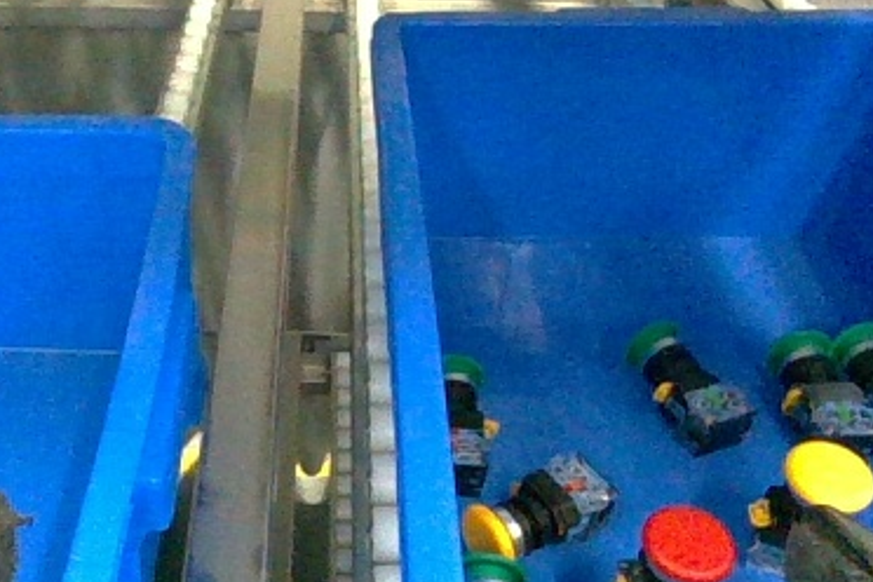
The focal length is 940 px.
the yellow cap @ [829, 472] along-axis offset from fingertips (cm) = 28.3
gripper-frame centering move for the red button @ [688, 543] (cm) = right: 16.8 / down: 23.2
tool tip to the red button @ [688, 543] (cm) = 37.5
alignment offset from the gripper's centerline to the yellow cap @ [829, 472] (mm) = right: 252 / down: 225
